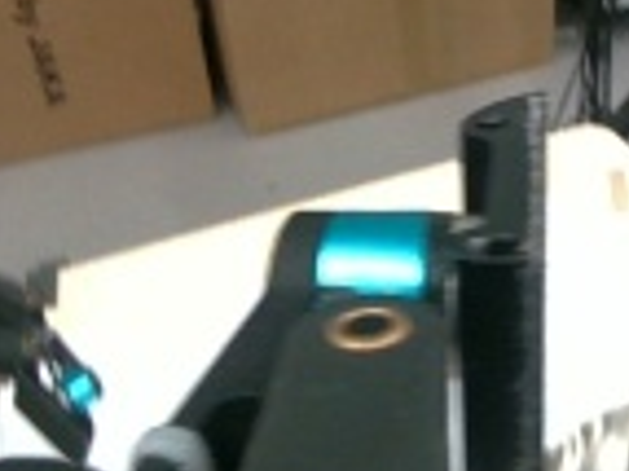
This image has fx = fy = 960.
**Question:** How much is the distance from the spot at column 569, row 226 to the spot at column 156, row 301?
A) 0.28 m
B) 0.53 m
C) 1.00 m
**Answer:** A

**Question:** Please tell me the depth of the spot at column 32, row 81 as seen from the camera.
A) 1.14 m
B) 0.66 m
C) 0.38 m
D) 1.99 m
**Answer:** D

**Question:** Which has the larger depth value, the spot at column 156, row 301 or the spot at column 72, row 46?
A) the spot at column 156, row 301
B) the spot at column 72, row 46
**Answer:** B

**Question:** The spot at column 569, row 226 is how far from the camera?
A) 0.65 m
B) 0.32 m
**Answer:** A

